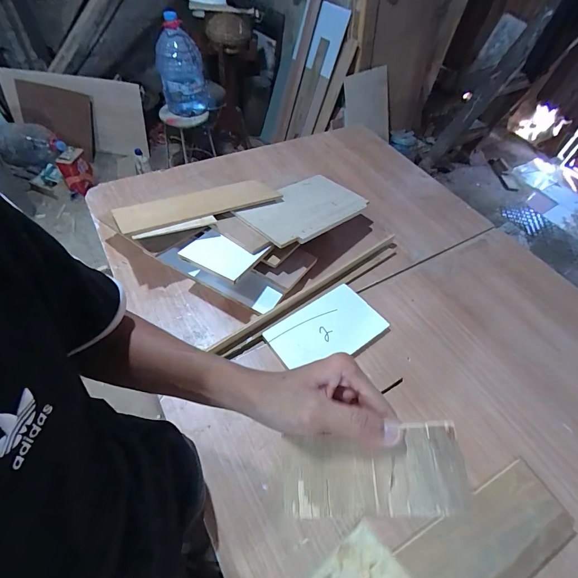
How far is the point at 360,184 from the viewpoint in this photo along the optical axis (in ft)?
3.86

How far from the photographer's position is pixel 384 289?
36.26 inches

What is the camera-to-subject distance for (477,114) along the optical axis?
2.22m

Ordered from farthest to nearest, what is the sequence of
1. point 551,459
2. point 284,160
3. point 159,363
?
point 284,160 → point 551,459 → point 159,363

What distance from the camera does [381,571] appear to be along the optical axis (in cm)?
19.2

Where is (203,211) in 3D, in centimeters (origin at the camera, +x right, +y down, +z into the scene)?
(-22.7, -20.5, 85.4)

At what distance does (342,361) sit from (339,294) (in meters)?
0.63

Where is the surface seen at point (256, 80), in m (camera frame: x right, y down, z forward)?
(-0.202, -1.292, 1.989)

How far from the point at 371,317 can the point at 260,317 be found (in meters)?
0.29

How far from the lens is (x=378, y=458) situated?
221 millimetres

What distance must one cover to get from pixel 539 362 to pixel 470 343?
17.7cm

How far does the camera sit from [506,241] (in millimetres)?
1086

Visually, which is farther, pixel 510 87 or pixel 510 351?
pixel 510 87

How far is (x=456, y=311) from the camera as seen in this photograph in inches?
35.81

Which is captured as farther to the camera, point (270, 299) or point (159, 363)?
point (270, 299)

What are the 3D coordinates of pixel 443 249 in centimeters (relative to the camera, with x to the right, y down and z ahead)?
(50.6, -12.9, 105.6)

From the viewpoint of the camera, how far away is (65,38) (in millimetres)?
1839

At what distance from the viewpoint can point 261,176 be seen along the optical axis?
1.12m

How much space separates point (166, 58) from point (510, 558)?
2109 mm

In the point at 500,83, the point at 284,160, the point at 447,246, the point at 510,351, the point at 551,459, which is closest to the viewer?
the point at 551,459

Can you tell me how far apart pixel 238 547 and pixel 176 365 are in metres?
0.44

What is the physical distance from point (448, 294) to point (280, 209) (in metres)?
0.56

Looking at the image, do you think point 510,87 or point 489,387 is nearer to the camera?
point 489,387
